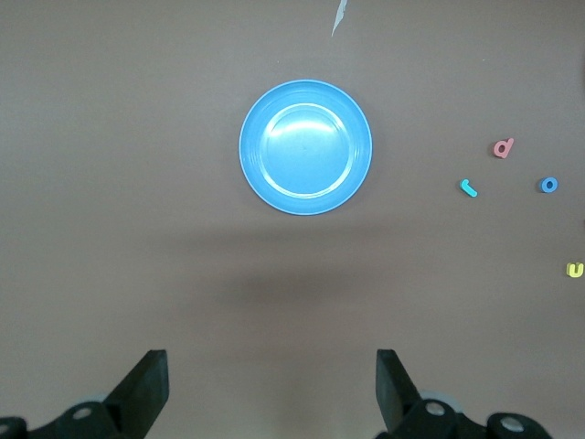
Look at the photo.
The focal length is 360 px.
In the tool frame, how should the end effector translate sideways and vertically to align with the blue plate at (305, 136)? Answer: Move 1.0 in right and 6.3 in up.
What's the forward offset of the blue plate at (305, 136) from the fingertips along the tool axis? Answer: It's 15.3 in.
